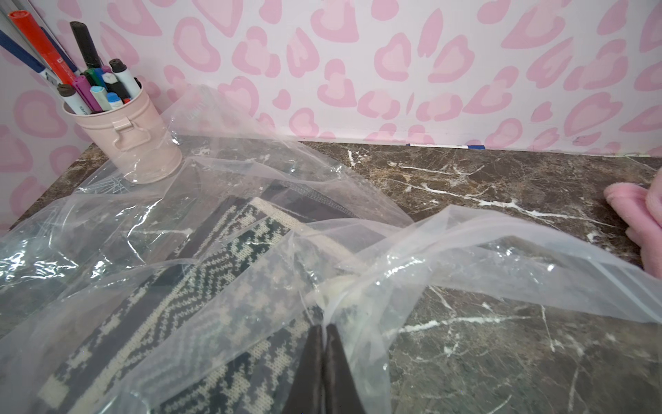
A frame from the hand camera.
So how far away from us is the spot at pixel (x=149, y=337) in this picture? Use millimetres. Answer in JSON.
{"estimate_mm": 203}
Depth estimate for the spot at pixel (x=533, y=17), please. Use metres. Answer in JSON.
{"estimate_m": 0.314}
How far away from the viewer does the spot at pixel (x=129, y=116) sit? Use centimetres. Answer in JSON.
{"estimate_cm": 30.2}
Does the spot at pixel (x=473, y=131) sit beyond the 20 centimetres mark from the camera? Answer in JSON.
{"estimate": true}
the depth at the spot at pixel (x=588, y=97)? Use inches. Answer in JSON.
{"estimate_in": 15.0}
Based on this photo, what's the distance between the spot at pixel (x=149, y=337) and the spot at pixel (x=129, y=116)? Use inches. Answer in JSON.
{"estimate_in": 10.2}
